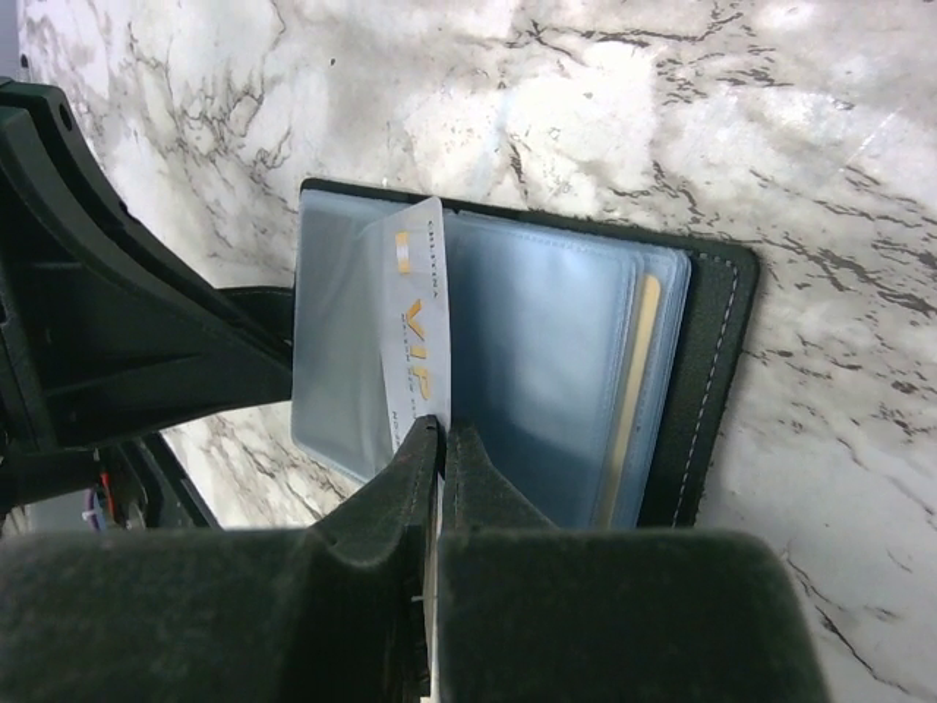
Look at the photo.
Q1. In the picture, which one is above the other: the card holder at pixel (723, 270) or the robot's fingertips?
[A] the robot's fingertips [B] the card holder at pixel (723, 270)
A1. [B] the card holder at pixel (723, 270)

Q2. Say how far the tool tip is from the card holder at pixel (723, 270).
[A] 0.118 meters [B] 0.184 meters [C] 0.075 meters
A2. [C] 0.075 meters

